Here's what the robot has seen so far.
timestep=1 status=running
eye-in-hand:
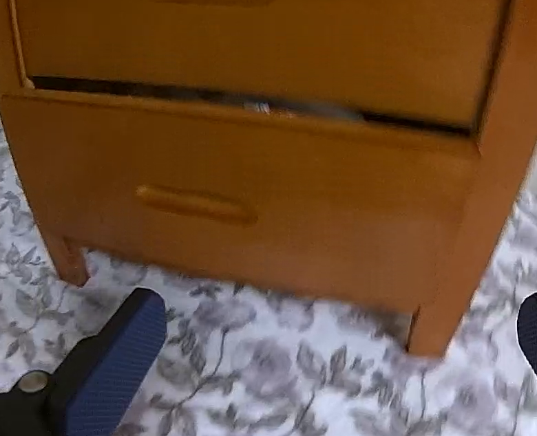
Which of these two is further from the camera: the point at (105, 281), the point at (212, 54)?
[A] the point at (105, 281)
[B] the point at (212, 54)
[A] the point at (105, 281)
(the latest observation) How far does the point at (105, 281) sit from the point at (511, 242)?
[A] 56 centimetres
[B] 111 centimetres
[A] 56 centimetres
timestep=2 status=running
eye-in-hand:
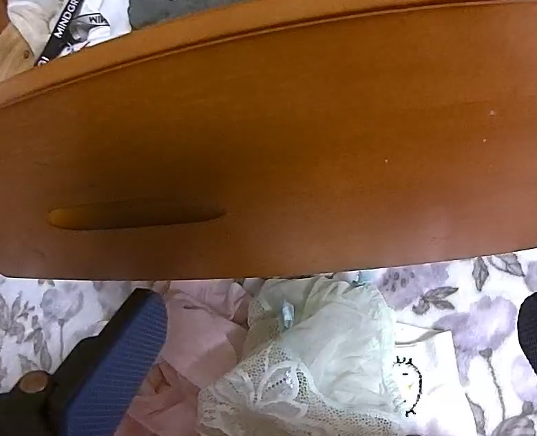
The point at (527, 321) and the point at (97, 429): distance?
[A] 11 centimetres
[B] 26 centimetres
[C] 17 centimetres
[A] 11 centimetres
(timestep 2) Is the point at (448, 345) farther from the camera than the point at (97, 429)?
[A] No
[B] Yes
[B] Yes
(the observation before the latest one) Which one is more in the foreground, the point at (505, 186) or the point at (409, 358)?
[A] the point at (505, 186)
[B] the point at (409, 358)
[A] the point at (505, 186)
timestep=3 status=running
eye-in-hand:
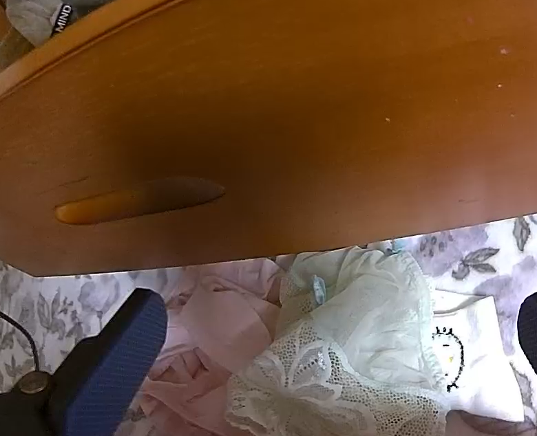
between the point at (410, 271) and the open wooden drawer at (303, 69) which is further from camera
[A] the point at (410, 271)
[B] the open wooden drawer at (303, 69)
[A] the point at (410, 271)
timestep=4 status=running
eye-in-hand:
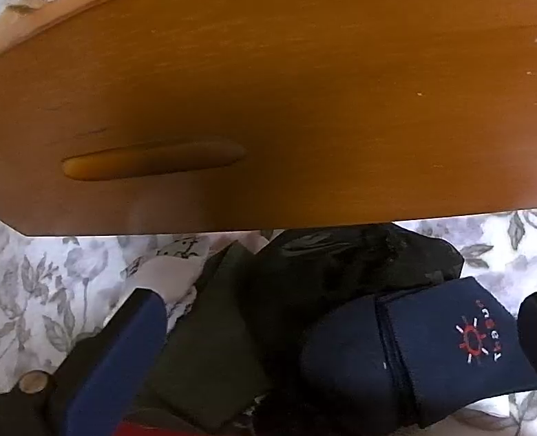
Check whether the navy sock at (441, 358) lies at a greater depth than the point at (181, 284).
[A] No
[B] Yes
[A] No
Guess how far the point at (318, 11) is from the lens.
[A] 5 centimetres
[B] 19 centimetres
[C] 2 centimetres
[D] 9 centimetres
[D] 9 centimetres
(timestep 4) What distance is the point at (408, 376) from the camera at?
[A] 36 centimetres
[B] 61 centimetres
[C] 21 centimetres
[C] 21 centimetres
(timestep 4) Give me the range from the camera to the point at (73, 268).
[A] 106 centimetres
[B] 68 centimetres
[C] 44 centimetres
[C] 44 centimetres
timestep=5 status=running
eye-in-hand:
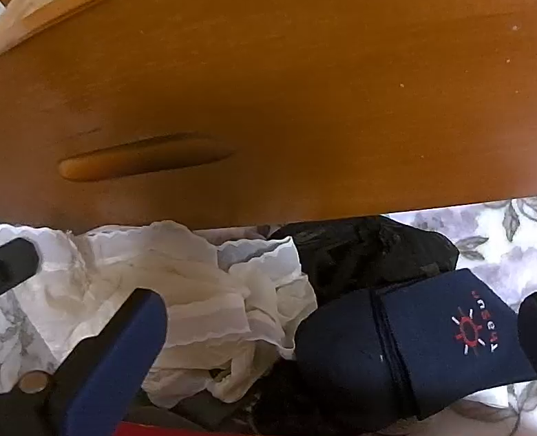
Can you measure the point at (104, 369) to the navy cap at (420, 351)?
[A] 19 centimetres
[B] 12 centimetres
[A] 19 centimetres
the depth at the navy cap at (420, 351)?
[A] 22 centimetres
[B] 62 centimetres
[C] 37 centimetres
[A] 22 centimetres
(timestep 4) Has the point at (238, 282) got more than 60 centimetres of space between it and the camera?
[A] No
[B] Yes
[A] No
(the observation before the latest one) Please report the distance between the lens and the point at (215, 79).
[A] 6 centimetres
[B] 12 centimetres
[B] 12 centimetres
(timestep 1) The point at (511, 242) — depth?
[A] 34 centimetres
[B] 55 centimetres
[B] 55 centimetres
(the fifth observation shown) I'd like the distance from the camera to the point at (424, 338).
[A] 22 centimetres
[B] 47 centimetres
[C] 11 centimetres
[A] 22 centimetres
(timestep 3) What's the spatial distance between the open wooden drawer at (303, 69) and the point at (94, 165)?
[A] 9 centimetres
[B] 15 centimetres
[A] 9 centimetres
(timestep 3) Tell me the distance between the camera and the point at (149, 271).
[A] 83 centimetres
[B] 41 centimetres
[B] 41 centimetres
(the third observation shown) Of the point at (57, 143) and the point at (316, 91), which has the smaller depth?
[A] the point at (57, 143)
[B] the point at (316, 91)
[B] the point at (316, 91)
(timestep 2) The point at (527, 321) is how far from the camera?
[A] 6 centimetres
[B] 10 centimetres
[B] 10 centimetres
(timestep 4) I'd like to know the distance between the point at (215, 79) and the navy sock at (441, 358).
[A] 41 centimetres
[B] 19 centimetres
[B] 19 centimetres
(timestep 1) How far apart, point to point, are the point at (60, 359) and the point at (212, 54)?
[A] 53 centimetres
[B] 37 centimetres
[B] 37 centimetres
